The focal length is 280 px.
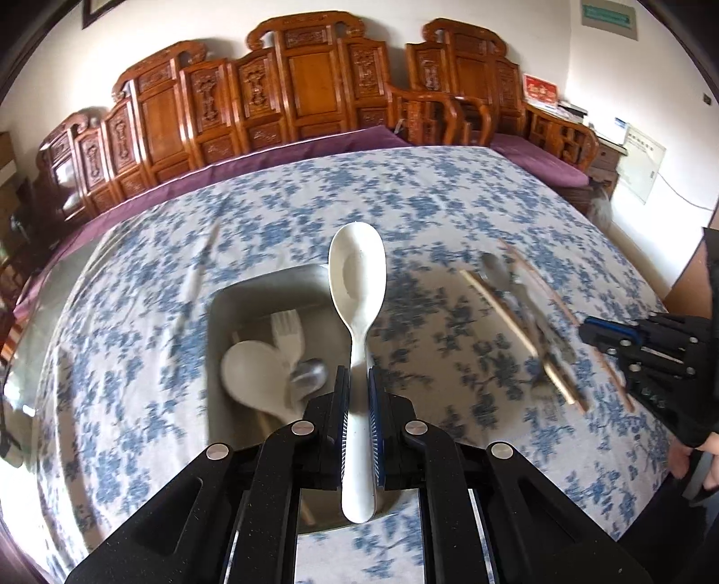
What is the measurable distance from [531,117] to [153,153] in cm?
190.9

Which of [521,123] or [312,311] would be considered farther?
[521,123]

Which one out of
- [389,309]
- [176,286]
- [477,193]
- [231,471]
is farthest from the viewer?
[477,193]

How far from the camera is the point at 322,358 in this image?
0.241m

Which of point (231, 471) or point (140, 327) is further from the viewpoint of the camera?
point (140, 327)

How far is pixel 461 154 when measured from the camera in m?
0.568

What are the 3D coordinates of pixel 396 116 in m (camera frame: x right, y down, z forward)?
(0.160, -0.813, 0.975)

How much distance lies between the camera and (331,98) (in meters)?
0.938

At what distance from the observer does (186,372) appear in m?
0.235

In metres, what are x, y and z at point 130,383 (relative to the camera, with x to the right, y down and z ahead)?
(-0.257, 0.087, 0.223)

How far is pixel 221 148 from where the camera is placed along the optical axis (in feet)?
3.120

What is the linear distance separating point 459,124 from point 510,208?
16.27 inches

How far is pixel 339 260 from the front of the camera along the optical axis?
0.155m

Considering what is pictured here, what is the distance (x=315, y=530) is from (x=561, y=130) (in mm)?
1605

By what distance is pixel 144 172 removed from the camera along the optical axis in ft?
2.888

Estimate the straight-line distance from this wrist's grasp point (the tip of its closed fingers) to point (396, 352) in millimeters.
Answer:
118

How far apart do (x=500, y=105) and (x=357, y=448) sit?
5.433 feet

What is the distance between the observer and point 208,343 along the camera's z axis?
19.4 centimetres

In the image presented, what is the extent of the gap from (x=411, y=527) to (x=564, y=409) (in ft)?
0.555

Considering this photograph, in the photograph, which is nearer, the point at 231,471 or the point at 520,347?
the point at 231,471

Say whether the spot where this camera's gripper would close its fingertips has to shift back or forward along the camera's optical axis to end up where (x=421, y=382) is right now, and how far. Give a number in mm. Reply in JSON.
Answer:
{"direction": "forward", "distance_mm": 94}

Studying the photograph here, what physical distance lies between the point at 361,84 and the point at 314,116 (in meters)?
0.258

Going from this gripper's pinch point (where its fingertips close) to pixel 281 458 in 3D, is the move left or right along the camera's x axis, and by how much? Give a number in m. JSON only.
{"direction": "left", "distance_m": 0.020}

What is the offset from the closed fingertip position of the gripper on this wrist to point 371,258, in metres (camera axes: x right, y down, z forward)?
(0.007, -0.061, 0.023)

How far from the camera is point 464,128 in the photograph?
759 millimetres

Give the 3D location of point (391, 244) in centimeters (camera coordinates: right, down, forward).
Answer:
(4.0, -7.7, 34.2)

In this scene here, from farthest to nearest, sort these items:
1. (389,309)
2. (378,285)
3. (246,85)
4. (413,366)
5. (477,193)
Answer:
(246,85), (477,193), (389,309), (413,366), (378,285)
